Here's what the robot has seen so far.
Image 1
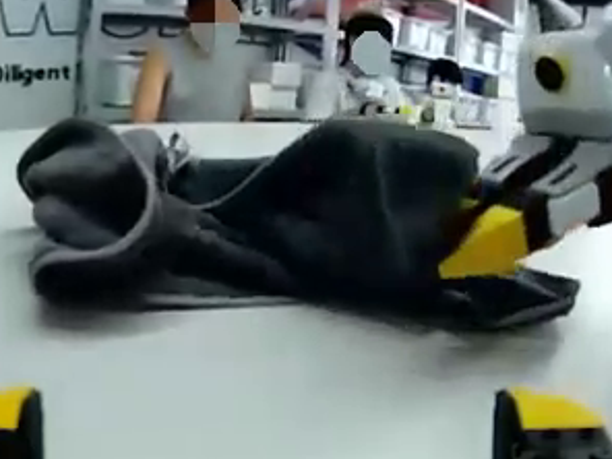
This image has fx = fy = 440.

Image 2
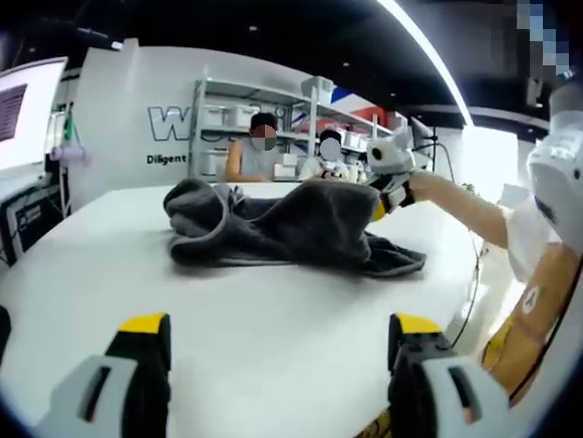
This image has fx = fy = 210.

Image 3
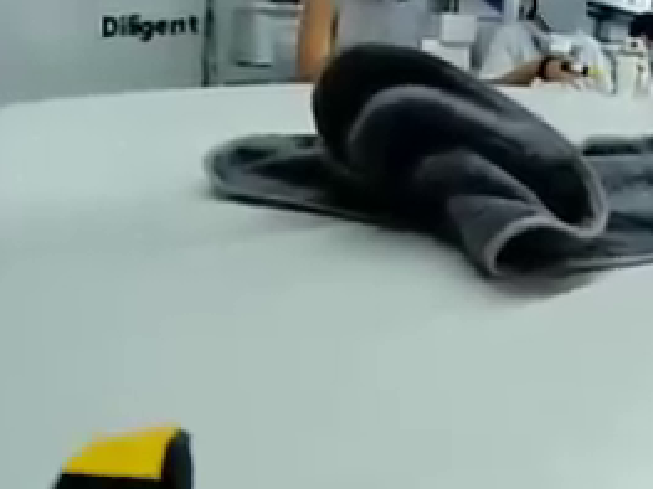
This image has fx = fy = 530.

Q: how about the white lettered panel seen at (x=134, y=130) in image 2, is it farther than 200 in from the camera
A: No.
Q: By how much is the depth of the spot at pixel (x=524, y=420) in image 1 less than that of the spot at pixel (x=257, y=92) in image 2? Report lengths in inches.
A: 86 in.
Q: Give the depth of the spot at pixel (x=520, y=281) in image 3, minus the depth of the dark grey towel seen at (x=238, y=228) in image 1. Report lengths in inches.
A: -2 in.
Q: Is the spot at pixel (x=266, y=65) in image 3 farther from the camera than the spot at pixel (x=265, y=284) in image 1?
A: Yes.
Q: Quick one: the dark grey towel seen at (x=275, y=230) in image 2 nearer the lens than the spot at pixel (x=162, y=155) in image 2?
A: Yes.
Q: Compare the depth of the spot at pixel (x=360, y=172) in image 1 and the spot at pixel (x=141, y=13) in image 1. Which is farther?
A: The spot at pixel (x=141, y=13) in image 1.
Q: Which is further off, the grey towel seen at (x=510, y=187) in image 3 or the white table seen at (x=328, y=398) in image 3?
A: The grey towel.
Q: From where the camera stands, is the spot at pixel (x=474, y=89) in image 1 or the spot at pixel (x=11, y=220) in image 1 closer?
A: The spot at pixel (x=11, y=220) in image 1.
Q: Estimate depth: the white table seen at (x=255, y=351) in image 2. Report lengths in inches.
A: 5 in.
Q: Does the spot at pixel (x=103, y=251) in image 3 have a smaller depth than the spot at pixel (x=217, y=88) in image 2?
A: Yes.
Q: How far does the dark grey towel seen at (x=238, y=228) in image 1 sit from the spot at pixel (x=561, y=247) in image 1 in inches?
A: 14 in.
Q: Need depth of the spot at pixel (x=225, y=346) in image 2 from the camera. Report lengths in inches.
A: 5 in.
